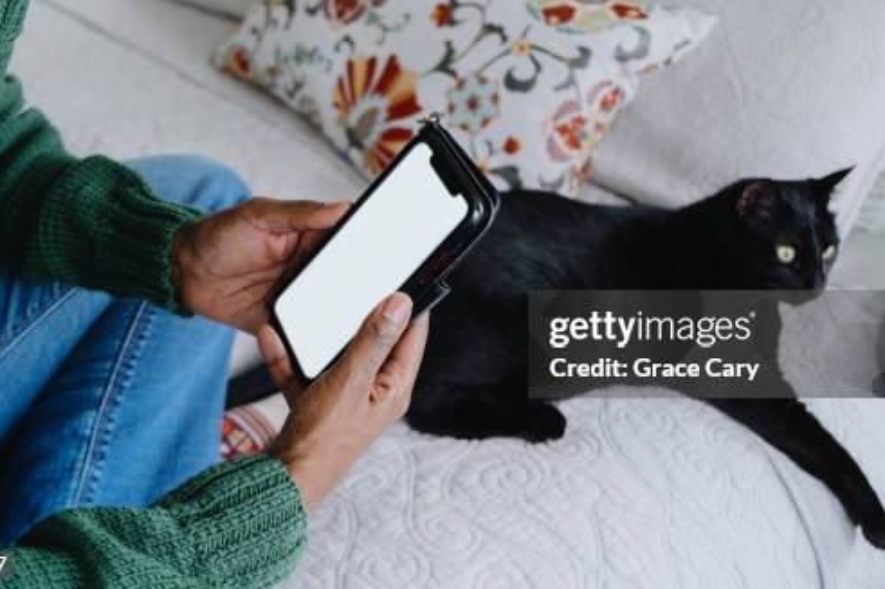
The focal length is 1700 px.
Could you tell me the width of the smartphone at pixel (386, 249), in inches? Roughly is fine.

Approx. 3 in.

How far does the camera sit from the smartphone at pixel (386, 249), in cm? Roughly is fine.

Approx. 96 cm.

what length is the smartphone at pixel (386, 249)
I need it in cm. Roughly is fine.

Approx. 15 cm.

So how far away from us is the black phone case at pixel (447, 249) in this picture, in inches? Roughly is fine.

Approx. 36 in.

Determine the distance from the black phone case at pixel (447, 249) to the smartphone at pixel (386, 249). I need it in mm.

Approx. 54 mm.

